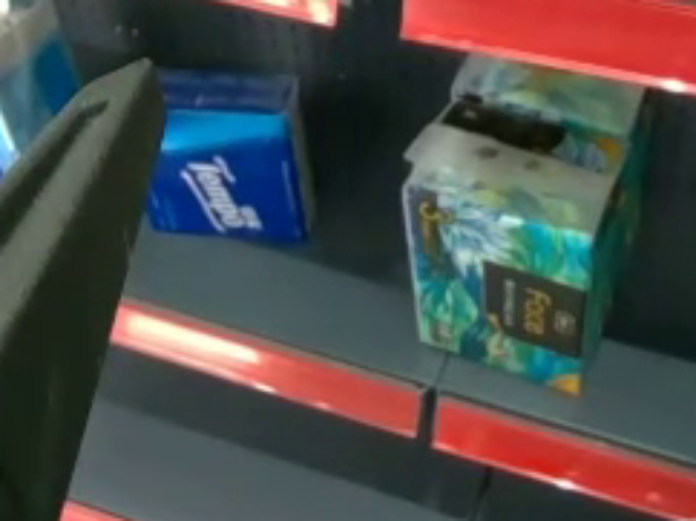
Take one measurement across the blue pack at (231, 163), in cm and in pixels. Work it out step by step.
Physical span ≈ 15.3 cm
Opposite edges: (229, 233), (235, 74)
Span in the image = √((235 − 229)² + (233 − 74)²) = 159 px
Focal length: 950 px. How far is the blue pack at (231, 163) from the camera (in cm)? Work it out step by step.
Distance from the camera = focal length × physical span / span in the image = 950 × 15.3 / 159 = 91.4 cm
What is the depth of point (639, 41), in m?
0.447
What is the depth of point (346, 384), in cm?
80.3
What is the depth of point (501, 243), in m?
0.667
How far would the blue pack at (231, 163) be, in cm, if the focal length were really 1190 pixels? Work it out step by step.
Distance from the camera = focal length × physical span / span in the image = 1190 × 15.3 / 159 = 114.5 cm
